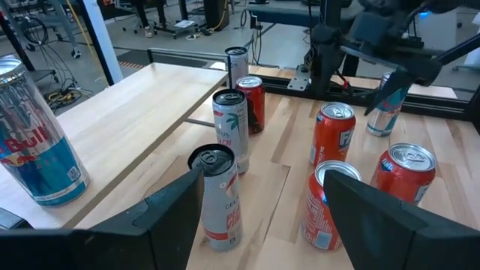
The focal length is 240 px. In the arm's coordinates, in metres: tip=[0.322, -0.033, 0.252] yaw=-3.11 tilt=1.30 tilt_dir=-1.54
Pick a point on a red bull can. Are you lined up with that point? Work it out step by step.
Red bull can: pixel (34, 142)
Where the gripper would land, going straight down: below the image
Gap right in the image ≈ -0.187 m
Gap up in the image ≈ 0.085 m
Image right, in the arm's axes = (cos(yaw), sin(yaw)) = (cos(-3.11), sin(-3.11)) = (-1.000, -0.032)
Image up, in the arm's axes = (-sin(yaw), cos(yaw)) = (0.032, -1.000)
Move = gap right × image right + gap up × image up = -0.187 × (-1.000, -0.032) + 0.085 × (0.032, -1.000) = (0.190, -0.079) m
New position = tip + move = (0.322, -0.033) + (0.190, -0.079) = (0.512, -0.112) m
Length of the move = √(0.190² + (-0.079)²) = 0.206 m
Lined up (within 0.02 m)? 0.206 ≥ 0.02, so no
